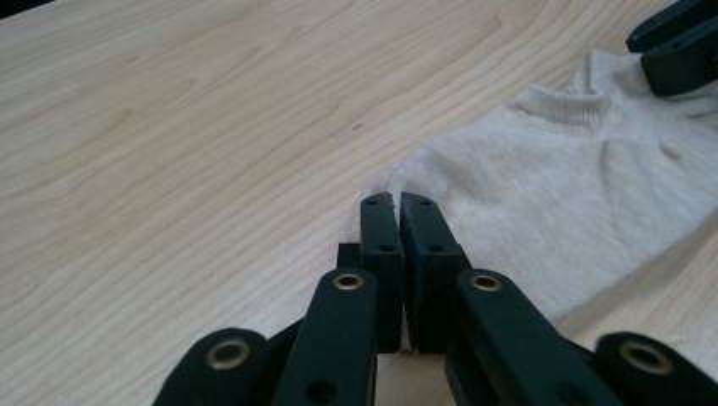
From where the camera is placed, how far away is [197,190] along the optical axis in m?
0.179

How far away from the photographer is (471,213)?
5.56 inches

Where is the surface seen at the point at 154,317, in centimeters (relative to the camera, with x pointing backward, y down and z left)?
(-14.2, 4.4, 7.9)

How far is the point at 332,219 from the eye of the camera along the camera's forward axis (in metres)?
0.160

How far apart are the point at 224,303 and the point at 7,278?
0.103 metres

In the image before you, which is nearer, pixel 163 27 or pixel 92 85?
pixel 92 85

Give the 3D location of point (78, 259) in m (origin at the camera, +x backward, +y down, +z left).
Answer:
(-0.162, 0.025, 0.124)

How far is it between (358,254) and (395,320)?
19 millimetres

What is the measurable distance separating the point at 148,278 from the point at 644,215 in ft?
0.616

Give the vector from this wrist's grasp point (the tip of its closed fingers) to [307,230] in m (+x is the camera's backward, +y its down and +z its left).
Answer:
(-0.045, 0.004, 0.032)

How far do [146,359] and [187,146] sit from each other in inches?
4.40

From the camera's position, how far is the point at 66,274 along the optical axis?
0.157 meters

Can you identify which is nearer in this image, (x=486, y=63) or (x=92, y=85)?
(x=486, y=63)

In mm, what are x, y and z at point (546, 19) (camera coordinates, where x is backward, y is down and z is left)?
(-236, -119, -121)

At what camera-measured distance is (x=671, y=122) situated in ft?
0.551

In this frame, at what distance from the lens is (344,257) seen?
0.307ft

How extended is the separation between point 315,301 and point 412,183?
0.089m

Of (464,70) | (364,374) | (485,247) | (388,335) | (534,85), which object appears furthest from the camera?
(464,70)

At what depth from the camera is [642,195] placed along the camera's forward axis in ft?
0.424

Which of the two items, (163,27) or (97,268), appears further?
(163,27)

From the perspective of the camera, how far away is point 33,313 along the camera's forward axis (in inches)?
5.83

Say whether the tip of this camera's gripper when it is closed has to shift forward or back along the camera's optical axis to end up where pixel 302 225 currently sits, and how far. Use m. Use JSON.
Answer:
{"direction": "forward", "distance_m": 0.047}

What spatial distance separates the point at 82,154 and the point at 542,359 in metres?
0.243

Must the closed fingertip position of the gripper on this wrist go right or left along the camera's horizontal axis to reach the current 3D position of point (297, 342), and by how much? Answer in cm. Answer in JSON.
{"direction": "left", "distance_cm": 1.9}

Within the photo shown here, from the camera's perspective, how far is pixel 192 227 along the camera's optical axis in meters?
0.166

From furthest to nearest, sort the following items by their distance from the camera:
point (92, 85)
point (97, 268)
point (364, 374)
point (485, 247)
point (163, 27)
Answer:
point (163, 27) > point (92, 85) > point (97, 268) > point (485, 247) > point (364, 374)

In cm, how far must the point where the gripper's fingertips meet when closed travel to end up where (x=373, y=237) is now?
2.6
